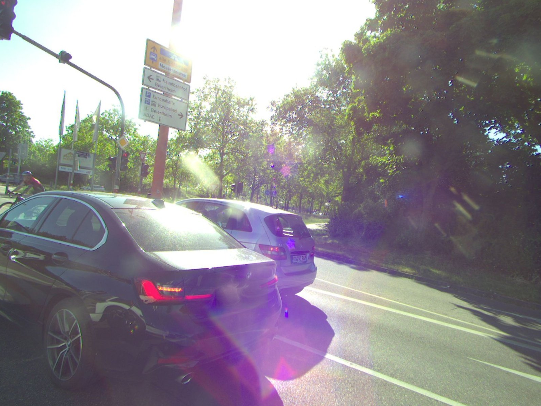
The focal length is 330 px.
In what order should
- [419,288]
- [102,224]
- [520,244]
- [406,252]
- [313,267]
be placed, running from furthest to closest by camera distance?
[406,252]
[520,244]
[419,288]
[313,267]
[102,224]

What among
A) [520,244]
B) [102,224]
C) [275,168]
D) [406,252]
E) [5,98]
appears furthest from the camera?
[5,98]

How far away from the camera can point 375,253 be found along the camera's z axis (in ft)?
46.4

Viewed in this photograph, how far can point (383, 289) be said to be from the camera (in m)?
8.27

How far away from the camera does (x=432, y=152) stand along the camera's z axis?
11675 mm

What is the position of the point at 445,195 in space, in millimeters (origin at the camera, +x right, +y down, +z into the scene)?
(8755, -383, 16573)

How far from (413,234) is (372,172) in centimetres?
330

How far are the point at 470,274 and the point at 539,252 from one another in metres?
2.22

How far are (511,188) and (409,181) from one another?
5652 millimetres

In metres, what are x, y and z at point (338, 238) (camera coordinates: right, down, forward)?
(3.63, 1.80, 17.55)

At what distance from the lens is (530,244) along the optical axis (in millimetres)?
10964

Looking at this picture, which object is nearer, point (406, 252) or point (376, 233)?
point (406, 252)

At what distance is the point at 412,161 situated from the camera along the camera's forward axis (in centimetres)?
1349

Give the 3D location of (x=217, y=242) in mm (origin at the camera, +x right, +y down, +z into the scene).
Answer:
(-501, 363, 3165)

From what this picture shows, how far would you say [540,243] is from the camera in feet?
35.6

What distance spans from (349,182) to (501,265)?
2428 cm

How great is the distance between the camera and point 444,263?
40.2 feet

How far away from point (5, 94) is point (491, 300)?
233 ft

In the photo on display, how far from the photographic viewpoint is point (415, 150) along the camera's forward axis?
38.8ft

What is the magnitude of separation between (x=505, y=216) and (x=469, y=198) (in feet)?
14.0

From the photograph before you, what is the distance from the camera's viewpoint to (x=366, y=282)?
8862 millimetres

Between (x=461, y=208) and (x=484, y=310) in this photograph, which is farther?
(x=461, y=208)
